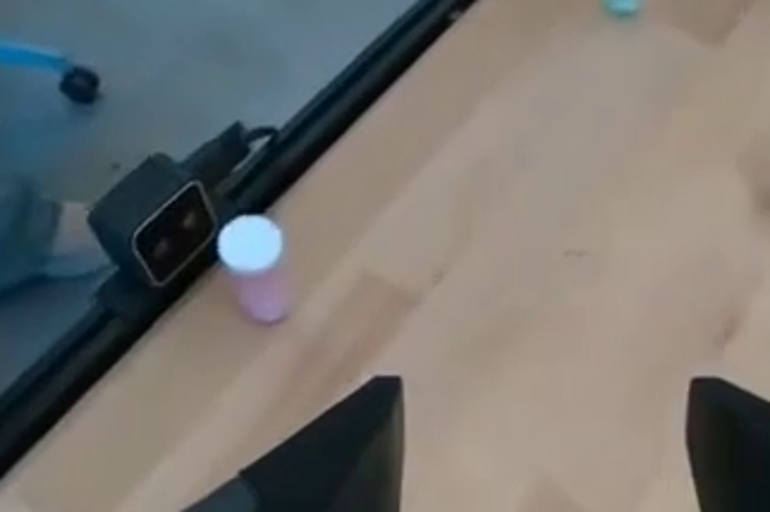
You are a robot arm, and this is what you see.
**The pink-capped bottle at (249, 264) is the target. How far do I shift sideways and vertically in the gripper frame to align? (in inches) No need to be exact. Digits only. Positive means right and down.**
-4, 2

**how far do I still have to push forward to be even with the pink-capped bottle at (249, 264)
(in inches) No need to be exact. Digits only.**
8

